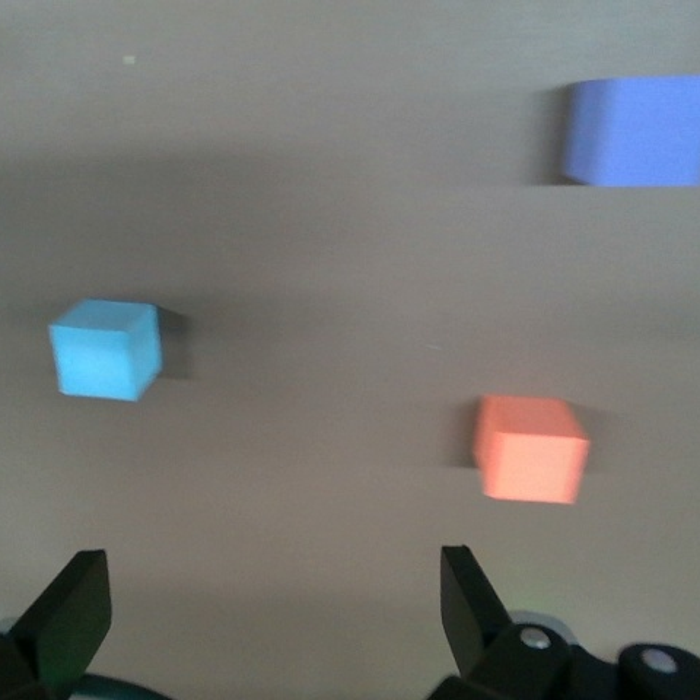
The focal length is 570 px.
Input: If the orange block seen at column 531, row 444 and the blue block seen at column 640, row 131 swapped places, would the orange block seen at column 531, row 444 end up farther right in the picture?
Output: Yes
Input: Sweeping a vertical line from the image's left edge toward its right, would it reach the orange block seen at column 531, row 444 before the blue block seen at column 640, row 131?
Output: Yes
